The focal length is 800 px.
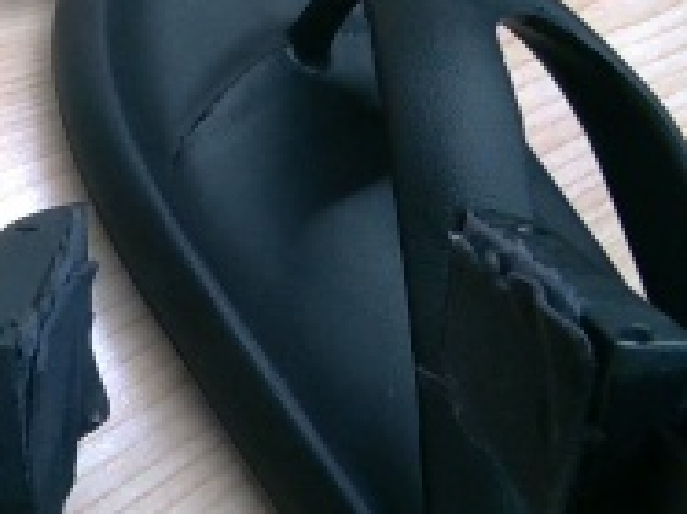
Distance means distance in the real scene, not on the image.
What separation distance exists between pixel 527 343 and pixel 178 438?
9.3 centimetres

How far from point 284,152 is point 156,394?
64mm

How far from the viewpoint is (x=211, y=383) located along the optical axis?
0.516ft

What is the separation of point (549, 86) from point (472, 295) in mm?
188

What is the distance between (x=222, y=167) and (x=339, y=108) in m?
0.040

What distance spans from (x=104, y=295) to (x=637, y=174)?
125mm

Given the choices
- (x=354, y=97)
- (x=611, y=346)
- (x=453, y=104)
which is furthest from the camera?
(x=354, y=97)

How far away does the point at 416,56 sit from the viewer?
0.520 feet

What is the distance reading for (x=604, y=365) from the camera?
78 millimetres

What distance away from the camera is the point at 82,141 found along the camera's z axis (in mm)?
165

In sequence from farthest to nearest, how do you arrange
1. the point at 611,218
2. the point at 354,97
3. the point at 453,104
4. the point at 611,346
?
1. the point at 611,218
2. the point at 354,97
3. the point at 453,104
4. the point at 611,346

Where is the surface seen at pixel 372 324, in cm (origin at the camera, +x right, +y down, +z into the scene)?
(0.5, 1.4, 17.4)

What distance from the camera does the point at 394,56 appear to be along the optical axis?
15.9 cm

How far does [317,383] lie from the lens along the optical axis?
0.156 metres

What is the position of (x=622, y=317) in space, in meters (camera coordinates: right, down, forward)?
(0.026, 0.006, 0.082)

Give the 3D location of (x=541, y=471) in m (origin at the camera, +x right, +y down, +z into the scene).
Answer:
(0.020, 0.023, 0.089)

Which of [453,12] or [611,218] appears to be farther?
[611,218]

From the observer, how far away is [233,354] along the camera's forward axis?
6.06 inches

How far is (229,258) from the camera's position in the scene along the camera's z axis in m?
0.163

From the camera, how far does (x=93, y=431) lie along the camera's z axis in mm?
152

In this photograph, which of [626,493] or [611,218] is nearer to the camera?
[626,493]

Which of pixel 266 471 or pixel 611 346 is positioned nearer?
pixel 611 346

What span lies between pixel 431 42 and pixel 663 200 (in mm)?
72
